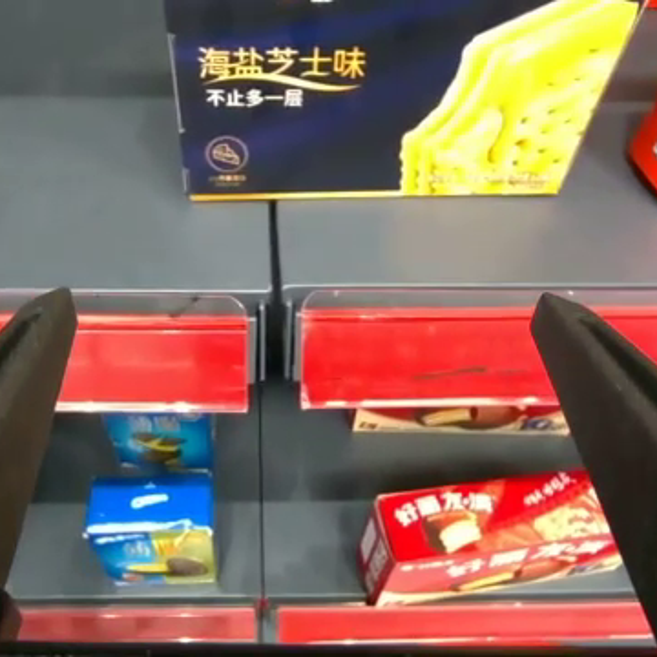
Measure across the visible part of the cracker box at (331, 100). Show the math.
True size ≈ 15.9 cm
Edge pixels: (177, 100), (597, 100)
Size in the image = 597 - 177 = 420 px
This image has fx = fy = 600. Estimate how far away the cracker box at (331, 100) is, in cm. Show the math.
Distance from the camera = focal length * true size / size in the image = 600 * 15.9 / 420 = 22.7 cm
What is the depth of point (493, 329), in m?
0.221
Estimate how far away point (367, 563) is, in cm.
52.9
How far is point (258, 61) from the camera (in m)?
0.212
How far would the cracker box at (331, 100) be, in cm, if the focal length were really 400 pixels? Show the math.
Distance from the camera = focal length * true size / size in the image = 400 * 15.9 / 420 = 15.1 cm
